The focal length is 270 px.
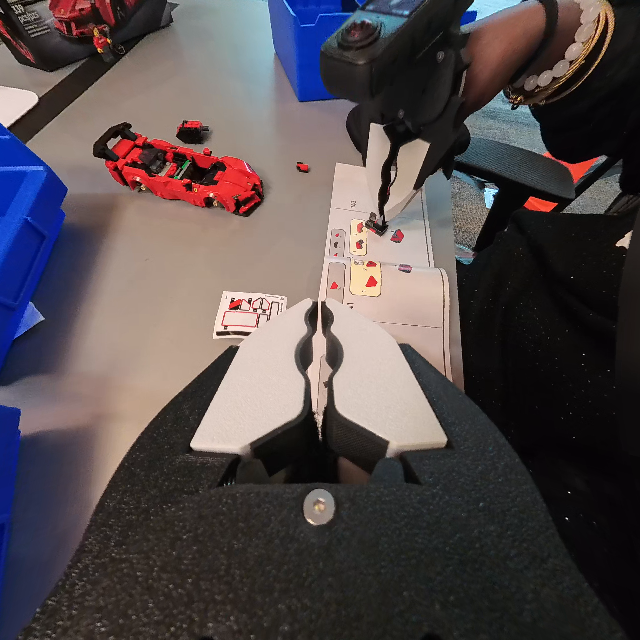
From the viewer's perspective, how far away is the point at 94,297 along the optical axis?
261 mm

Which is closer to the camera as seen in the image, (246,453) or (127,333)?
(246,453)

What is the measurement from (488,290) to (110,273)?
40.6cm

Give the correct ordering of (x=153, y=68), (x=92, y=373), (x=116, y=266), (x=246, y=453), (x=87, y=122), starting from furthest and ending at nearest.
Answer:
(x=153, y=68) → (x=87, y=122) → (x=116, y=266) → (x=92, y=373) → (x=246, y=453)

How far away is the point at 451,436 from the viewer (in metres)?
0.065

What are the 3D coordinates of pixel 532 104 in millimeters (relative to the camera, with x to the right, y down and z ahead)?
(204, -206, 257)

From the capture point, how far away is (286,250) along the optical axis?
1.001 feet

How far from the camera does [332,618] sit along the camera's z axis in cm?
3.8

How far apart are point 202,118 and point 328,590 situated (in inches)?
20.83

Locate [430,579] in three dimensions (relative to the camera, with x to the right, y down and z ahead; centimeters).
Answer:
(1.7, 4.0, 4.1)

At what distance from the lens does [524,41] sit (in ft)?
0.671

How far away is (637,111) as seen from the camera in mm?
234

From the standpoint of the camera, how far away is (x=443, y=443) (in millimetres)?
64

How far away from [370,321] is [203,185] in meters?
0.291

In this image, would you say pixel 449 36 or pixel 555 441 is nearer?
pixel 449 36

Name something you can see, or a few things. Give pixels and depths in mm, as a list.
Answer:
- red Lego car [180,169]: 324 mm
- sticker sheet [247,313]: 264 mm

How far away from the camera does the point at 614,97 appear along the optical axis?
22.7 centimetres

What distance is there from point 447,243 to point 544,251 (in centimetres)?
9.7
